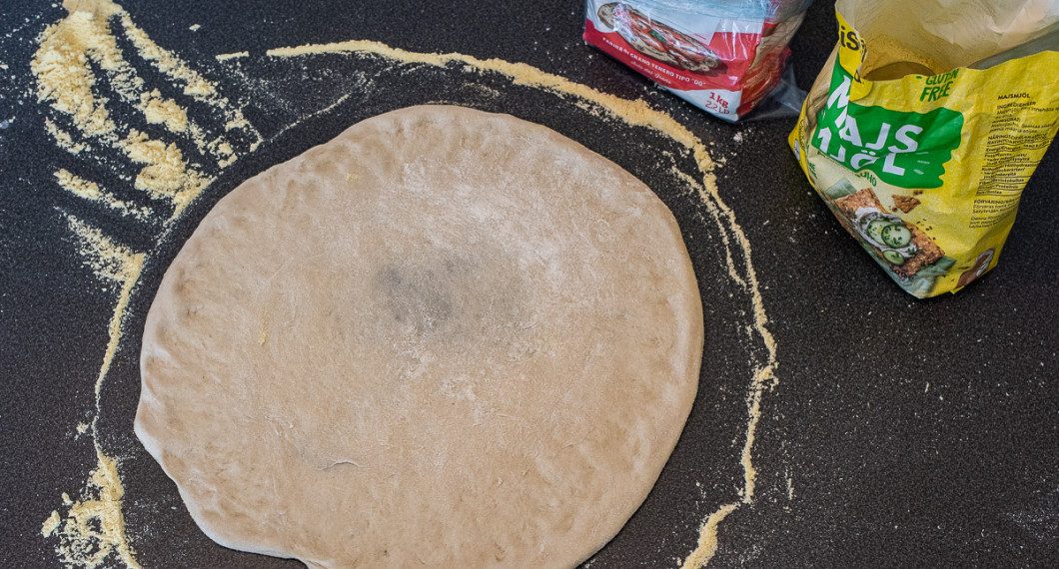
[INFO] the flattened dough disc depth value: 0.54 meters
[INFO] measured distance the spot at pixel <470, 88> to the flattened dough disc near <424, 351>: 0.18 meters
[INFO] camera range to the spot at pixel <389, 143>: 0.57 meters
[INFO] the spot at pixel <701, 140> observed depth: 0.59 meters
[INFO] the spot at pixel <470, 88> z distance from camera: 0.60 meters
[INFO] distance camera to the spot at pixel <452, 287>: 0.55 meters
